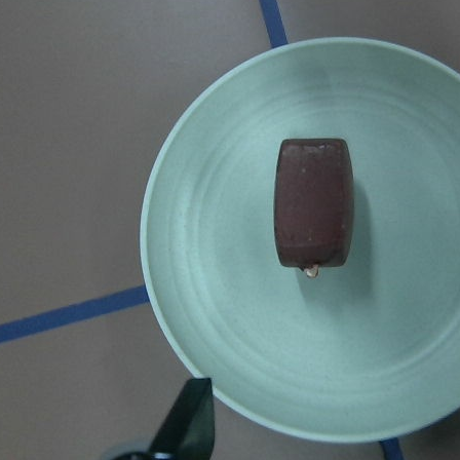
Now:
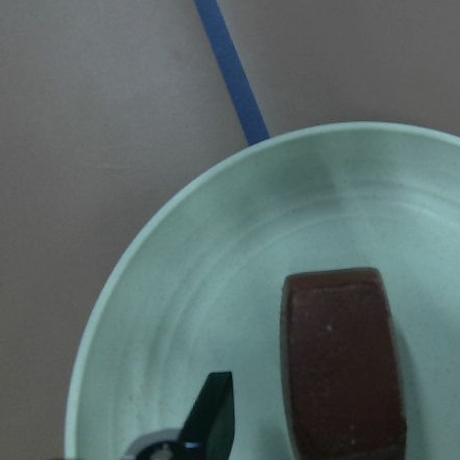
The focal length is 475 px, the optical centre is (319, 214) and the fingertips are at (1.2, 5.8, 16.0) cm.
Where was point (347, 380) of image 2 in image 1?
[310, 202]
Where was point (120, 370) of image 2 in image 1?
[175, 195]
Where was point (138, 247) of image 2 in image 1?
[188, 116]
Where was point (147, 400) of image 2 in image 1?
[191, 218]
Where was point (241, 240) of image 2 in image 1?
[261, 120]
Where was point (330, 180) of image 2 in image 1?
[327, 81]
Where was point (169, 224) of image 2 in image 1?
[211, 102]
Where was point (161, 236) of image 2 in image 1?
[205, 110]
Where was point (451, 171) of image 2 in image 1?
[416, 81]
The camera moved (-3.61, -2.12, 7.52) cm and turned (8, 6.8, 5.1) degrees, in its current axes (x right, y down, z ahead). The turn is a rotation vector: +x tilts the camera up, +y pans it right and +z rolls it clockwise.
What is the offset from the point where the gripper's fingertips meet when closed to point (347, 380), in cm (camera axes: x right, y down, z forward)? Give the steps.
In image 1: (310, 202)
Lens distortion: small
Corrected for the turn = (310, 202) rotated by (-8, -6.8, -5.1) degrees = (255, 272)
Parallax in y = 272 − 380 = -108 px
Pixels from centre = 272 − 214 = 58 px
Depth = (focal length × move down − pixels from centre × move ahead) ÷ parallax = (475 × (-2.12) − 58 × 7.52) ÷ (-108) = (-1007 − 436.16) ÷ (-108) = -1443.16 ÷ (-108) = 13.4 cm
Right of the camera = (x − centre x) × depth ÷ focal length = (347 − 319) × 13.4 ÷ 475 = 0.8 cm
Down from the camera = (y − centre y) × depth ÷ focal length = (380 − 214) × 13.4 ÷ 475 = 4.7 cm
From the fingertips = (right, down, depth) − fingertips = (0.8, 4.7, 13.4) − (1.2, 5.8, 16.0) = (-0.4, -1.1, -2.6) cm
Between the fingers? maybe
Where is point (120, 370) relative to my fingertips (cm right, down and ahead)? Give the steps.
In image 1: (175, 195)
Lens distortion: small
Corrected for the turn = (175, 195) rotated by (-8, -6.8, -5.1) degrees = (112, 278)
Parallax in y = 278 − 370 = -92 px
Pixels from centre = 278 − 214 = 64 px
Depth = (focal length × move down − pixels from centre × move ahead) ÷ parallax = (475 × (-2.12) − 64 × 7.52) ÷ (-92) = (-1007 − 481.28) ÷ (-92) = -1488.28 ÷ (-92) = 16.2 cm
Right of the camera = (x − centre x) × depth ÷ focal length = (120 − 319) × 16.2 ÷ 475 = -6.8 cm
Down from the camera = (y − centre y) × depth ÷ focal length = (370 − 214) × 16.2 ÷ 475 = 5.3 cm
From the fingertips = (right, down, depth) − fingertips = (-6.8, 5.3, 16.2) − (1.2, 5.8, 16.0) = (-8.0, -0.5, 0.2) cm
Between the fingers? no
